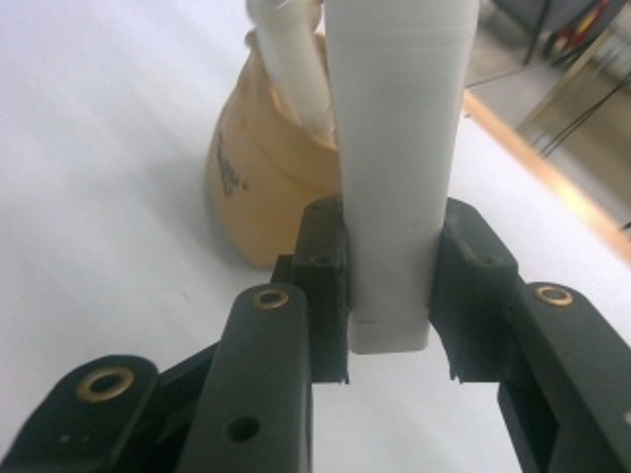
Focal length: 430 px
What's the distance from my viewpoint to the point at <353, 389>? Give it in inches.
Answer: 6.9
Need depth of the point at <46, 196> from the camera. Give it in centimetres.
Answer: 17.8
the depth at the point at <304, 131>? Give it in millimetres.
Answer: 139
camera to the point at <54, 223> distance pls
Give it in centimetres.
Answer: 17.3
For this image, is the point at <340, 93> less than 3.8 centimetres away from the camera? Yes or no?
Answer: no
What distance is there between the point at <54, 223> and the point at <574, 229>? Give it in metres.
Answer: 0.352
